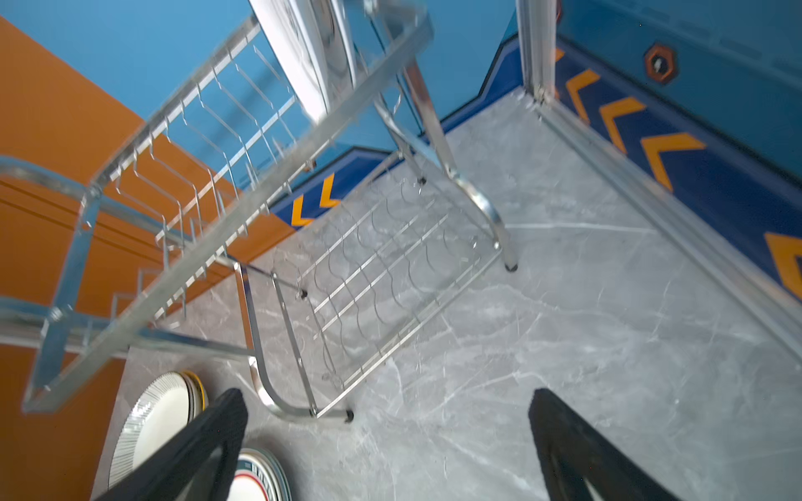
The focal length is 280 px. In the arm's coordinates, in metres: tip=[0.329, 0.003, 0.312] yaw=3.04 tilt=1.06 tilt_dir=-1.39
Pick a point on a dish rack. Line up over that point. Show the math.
Dish rack: at (366, 274)
Spot straight below the gripper: (509, 419)
Error right in the image: about -0.206 m
Error up in the image: about 0.213 m
Image right, in the arm's axes = (cos(yaw), sin(yaw)) = (cos(3.04), sin(3.04)) = (-0.995, 0.101)
Image up, in the arm's axes = (-sin(yaw), cos(yaw)) = (-0.101, -0.995)
Move = error right * image right + error up * image up = -0.206 * (-0.995, 0.101) + 0.213 * (-0.101, -0.995) = (0.183, -0.233) m
Target = tip + move = (0.329, 0.003) + (0.183, -0.233) = (0.512, -0.230) m
Length of the move = sqrt(0.183^2 + (-0.233)^2) = 0.296 m
Lined up before the move (within 0.02 m)? 0.296 >= 0.02, so no
